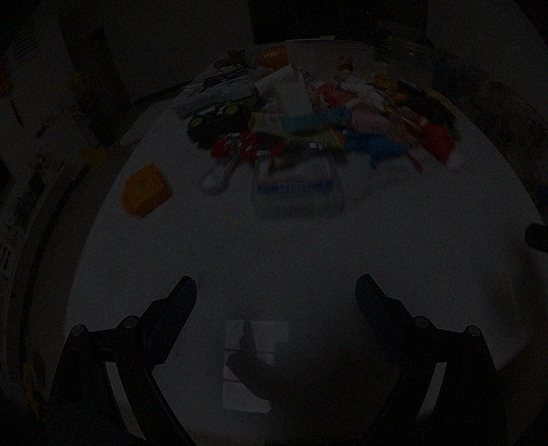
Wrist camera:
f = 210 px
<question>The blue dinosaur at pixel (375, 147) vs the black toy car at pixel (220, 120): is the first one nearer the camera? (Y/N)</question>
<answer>Y.</answer>
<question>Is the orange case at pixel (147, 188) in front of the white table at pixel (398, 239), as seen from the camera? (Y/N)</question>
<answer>N.</answer>
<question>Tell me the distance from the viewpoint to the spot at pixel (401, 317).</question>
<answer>7.0 cm.</answer>
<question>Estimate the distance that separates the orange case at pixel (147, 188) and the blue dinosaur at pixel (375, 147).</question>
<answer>28.8 cm.</answer>
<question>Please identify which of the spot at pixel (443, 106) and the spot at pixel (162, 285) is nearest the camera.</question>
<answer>The spot at pixel (162, 285).</answer>
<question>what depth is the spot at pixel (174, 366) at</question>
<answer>13.5 cm.</answer>
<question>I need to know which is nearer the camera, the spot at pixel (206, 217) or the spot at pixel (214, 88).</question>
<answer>The spot at pixel (206, 217).</answer>
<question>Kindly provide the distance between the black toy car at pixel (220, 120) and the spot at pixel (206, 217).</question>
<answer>14.3 cm.</answer>
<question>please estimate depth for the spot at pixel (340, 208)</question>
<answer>19.8 cm.</answer>
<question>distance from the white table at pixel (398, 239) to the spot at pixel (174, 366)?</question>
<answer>23.2 cm.</answer>
